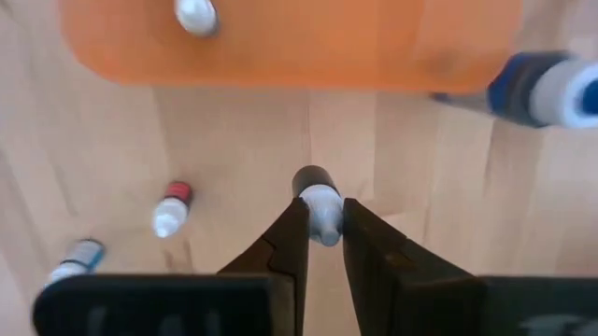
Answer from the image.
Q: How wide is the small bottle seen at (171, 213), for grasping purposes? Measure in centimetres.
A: roughly 1.8 centimetres
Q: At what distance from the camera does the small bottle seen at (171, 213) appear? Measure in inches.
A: roughly 6.8 inches
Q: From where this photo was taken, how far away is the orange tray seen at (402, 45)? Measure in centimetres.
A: roughly 19.4 centimetres
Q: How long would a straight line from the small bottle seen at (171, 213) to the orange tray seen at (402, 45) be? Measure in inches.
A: roughly 6.9 inches
